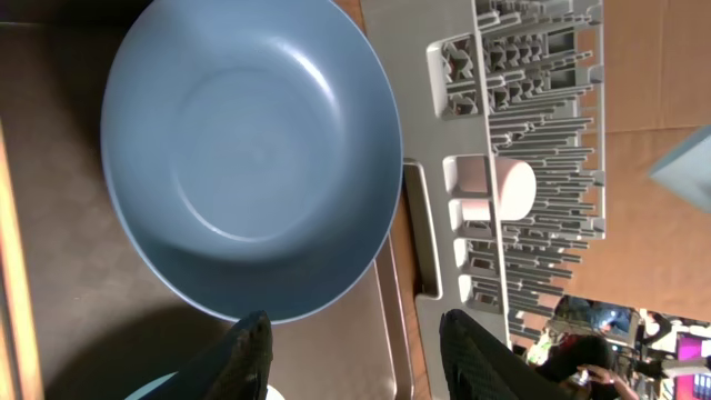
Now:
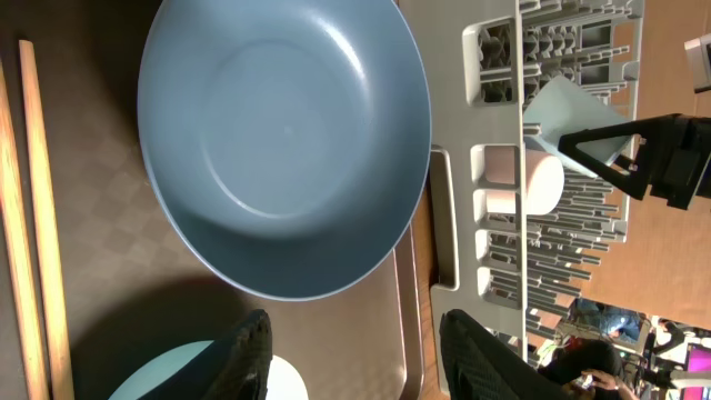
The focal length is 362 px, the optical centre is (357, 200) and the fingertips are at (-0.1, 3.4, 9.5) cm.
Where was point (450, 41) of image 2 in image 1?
[416, 58]
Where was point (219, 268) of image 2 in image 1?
[193, 296]
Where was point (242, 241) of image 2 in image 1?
[218, 268]
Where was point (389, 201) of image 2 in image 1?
[365, 215]
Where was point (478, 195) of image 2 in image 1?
[453, 204]
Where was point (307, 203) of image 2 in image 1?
[283, 224]
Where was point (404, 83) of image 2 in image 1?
[372, 101]
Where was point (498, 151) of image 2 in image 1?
[469, 162]
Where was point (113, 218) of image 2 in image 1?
[85, 254]
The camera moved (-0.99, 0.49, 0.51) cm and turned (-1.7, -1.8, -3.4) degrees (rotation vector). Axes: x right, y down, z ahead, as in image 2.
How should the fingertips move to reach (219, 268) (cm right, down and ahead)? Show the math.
Same point in image 1: (193, 296)
Lens distortion: small
Corrected for the turn = (193, 296) rotated by (1.7, 1.8, 3.4) degrees = (203, 274)
Shift in x = 203 - 219 = -16 px
Pixels from centre = 203 - 357 = -154 px
Depth = (focal length * move right - pixels from centre * move ahead) / shift = (362 * (-0.99) - (-154) * 0.51) / (-16) = (-358.38 - (-78.54)) / (-16) = -279.84 / (-16) = 17.5 cm
Right of the camera = (x - centre x) * depth / focal length = (219 - 357) * 17.5 / 362 = -6.7 cm
Down from the camera = (y - centre y) * depth / focal length = (268 - 200) * 17.5 / 362 = 3.3 cm
Offset = (right, down, depth) - fingertips = (-6.7, 3.3, 17.5) - (-0.1, 3.4, 9.5) = (-6.6, -0.1, 8.0) cm
If I closed now, would that point be between the fingertips? no
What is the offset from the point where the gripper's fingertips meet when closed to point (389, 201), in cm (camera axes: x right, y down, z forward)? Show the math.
Same point in image 1: (365, 215)
Lens distortion: small
Corrected for the turn = (365, 215) rotated by (1.7, 1.8, 3.4) degrees = (376, 205)
Shift in x = 376 - 389 = -13 px
Pixels from centre = 376 - 357 = 19 px
Depth = (focal length * move right - pixels from centre * move ahead) / shift = (362 * (-0.99) - 19 * 0.51) / (-13) = (-358.38 - 9.69) / (-13) = -368.07 / (-13) = 28.3 cm
Right of the camera = (x - centre x) * depth / focal length = (389 - 357) * 28.3 / 362 = 2.5 cm
Down from the camera = (y - centre y) * depth / focal length = (201 - 200) * 28.3 / 362 = 0.1 cm
Offset = (right, down, depth) - fingertips = (2.5, 0.1, 28.3) - (-0.1, 3.4, 9.5) = (2.6, -3.3, 18.8) cm
If I closed now, would that point be between the fingertips? no
